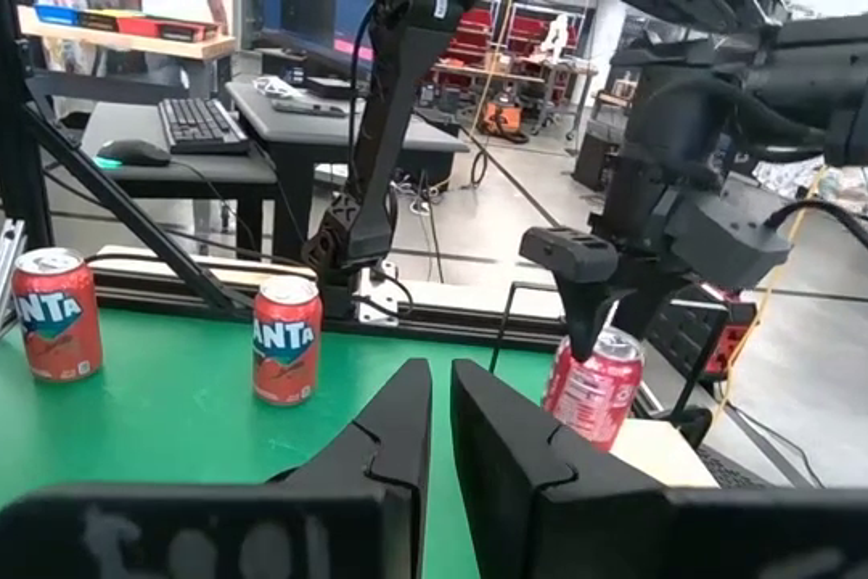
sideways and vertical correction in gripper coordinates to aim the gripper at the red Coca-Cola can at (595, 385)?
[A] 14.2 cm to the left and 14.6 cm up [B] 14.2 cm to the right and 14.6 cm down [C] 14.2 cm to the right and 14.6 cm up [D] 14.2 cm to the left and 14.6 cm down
B
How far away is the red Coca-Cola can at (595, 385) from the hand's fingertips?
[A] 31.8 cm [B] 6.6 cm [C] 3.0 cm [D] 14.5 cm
A
